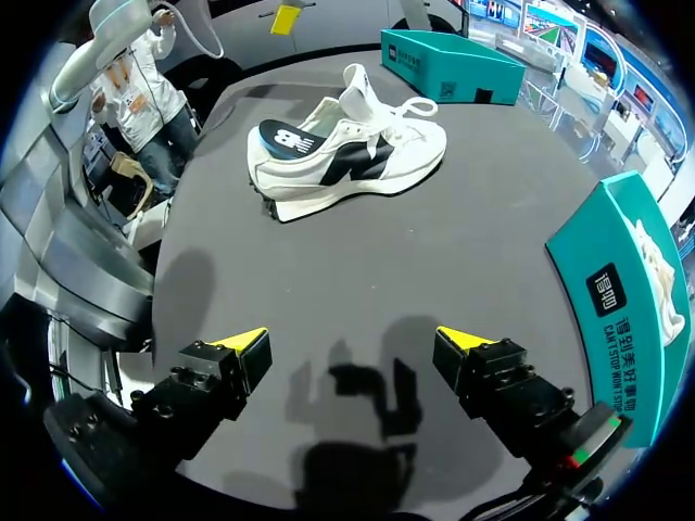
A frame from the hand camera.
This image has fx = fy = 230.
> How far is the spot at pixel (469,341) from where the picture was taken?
0.090 metres.
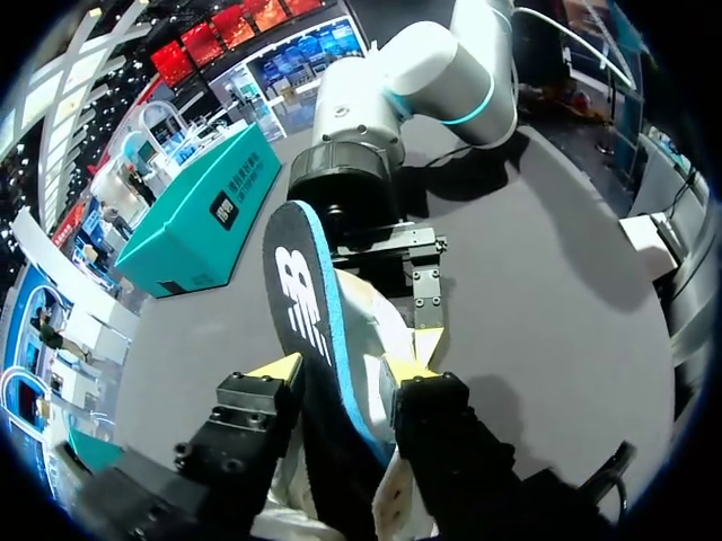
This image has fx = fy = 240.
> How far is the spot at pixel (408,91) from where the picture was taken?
0.186 metres.
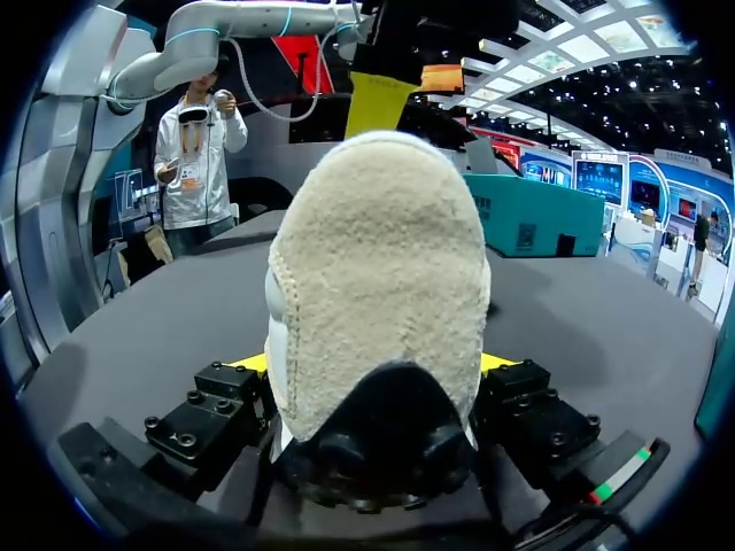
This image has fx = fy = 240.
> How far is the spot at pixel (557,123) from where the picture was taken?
4.411 metres.
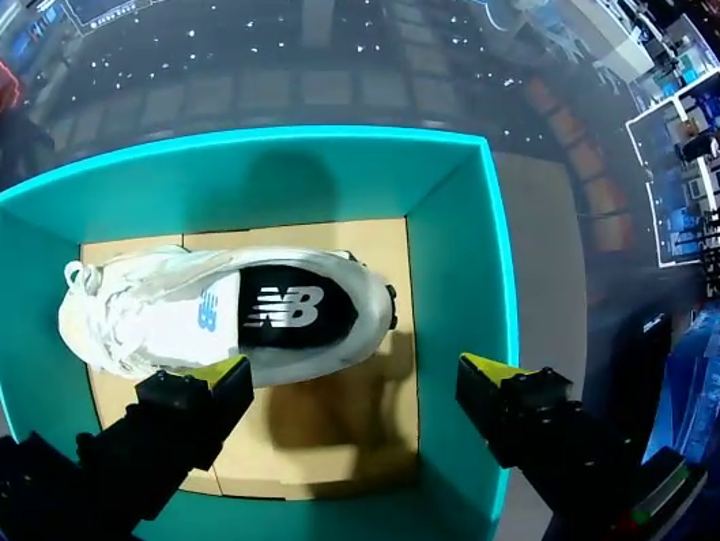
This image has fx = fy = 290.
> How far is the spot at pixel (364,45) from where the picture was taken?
0.294 metres.
